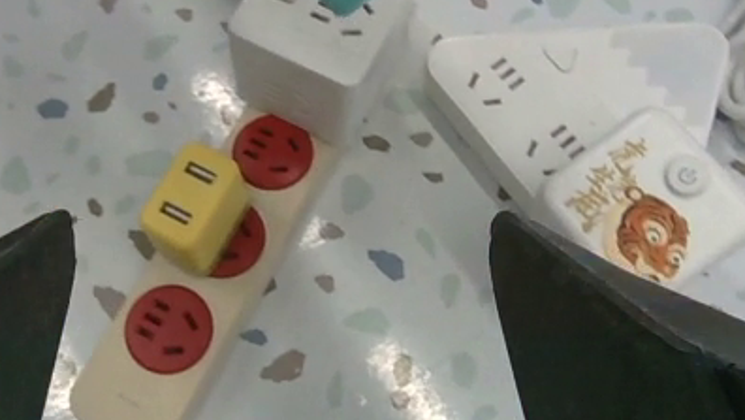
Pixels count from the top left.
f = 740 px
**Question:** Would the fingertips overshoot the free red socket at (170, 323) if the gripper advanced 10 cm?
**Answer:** yes

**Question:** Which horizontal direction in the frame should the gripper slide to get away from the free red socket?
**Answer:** right

